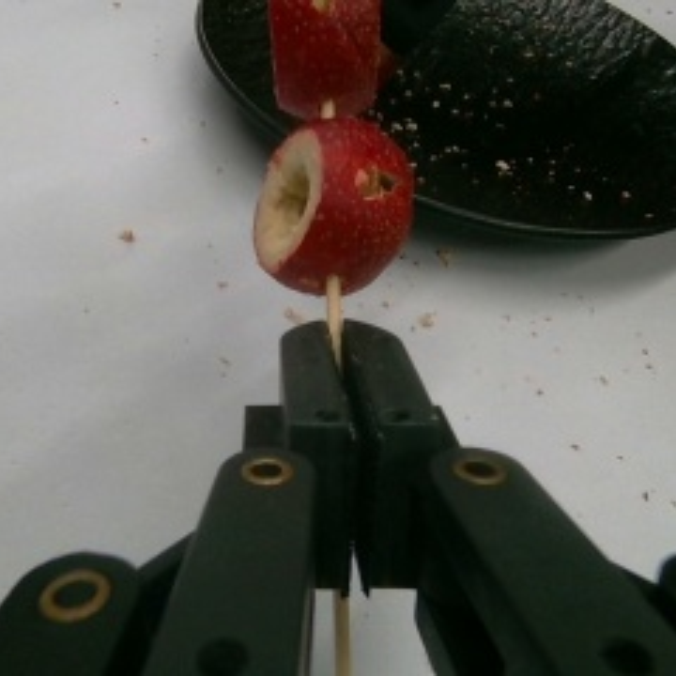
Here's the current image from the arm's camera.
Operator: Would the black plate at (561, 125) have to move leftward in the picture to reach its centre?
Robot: yes
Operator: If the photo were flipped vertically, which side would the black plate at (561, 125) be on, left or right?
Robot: right
